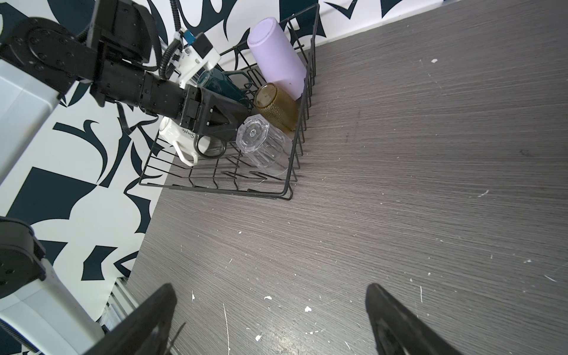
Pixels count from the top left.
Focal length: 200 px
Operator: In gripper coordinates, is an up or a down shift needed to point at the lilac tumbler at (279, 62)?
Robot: For pointing at the lilac tumbler at (279, 62), the required vertical shift in the end effector's frame is up.
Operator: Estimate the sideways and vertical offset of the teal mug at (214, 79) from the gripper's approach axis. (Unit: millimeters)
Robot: To line the gripper up with the teal mug at (214, 79) in its own frame, it should move 136 millimeters left and 76 millimeters up.
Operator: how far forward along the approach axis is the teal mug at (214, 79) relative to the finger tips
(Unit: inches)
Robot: Around 16.2 inches to go.
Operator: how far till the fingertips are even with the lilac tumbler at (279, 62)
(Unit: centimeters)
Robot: Around 34.5 centimeters forward.
